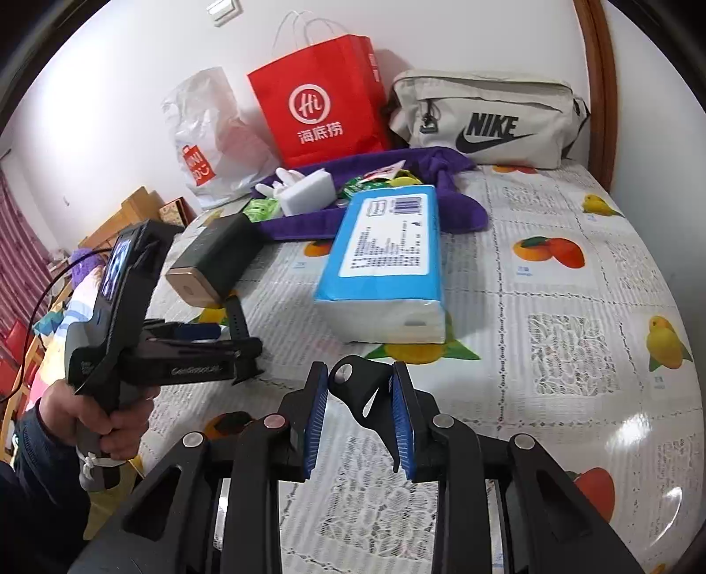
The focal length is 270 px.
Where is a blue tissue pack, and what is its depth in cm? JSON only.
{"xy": [384, 261], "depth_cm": 19.5}
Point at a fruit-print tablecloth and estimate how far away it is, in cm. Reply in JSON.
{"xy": [552, 353], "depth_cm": 16.6}
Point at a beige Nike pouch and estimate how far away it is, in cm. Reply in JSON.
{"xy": [490, 119], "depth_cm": 33.3}
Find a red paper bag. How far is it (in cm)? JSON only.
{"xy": [327, 97], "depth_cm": 39.5}
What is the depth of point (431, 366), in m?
0.191
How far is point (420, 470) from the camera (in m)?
0.063
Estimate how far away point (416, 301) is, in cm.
16.9
